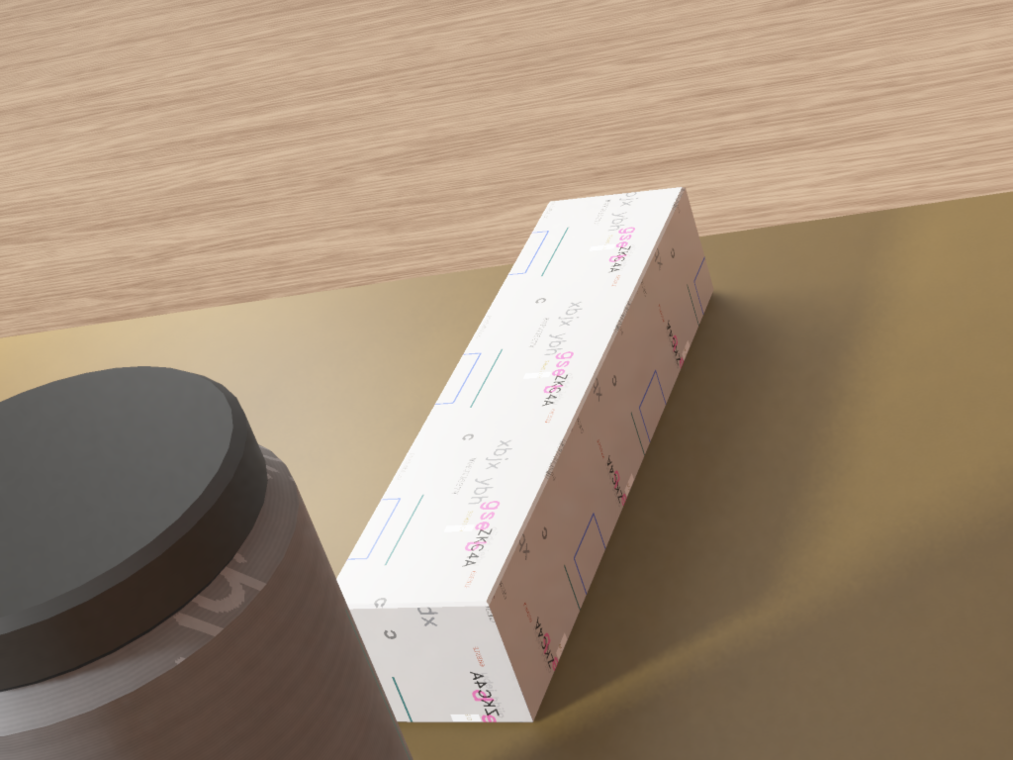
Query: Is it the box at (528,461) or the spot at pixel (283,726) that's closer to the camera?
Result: It looks like the spot at pixel (283,726) is nearer.
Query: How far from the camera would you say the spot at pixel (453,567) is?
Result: The spot at pixel (453,567) sits about 0.506 metres away.
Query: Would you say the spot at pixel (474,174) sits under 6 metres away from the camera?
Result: Yes
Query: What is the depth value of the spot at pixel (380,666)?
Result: 0.515 metres from the camera.
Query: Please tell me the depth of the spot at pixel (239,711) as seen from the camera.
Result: Its depth is about 0.363 metres.
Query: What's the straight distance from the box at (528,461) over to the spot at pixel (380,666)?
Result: Around 0.067 metres.
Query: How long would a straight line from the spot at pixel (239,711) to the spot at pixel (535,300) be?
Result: Just about 0.265 metres.
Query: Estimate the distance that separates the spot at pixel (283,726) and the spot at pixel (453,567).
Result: approx 0.139 metres
